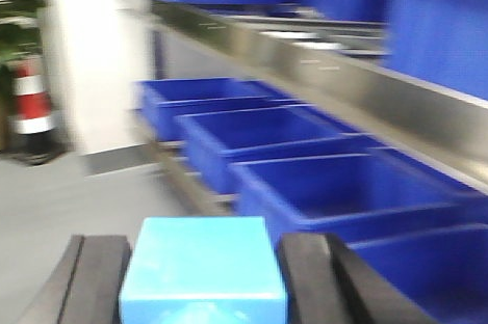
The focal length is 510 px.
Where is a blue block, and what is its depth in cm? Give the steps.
Location: (204, 295)
Endpoints: (120, 307), (285, 307)
Span in the image = 285 - 120 = 165 px
True span ~ 2.9 cm
Depth = focal length * true span / span in the image = 510 * 2.9 / 165 = 9.0 cm
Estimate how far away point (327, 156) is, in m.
1.516
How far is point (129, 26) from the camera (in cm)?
222.4
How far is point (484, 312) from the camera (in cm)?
98.4
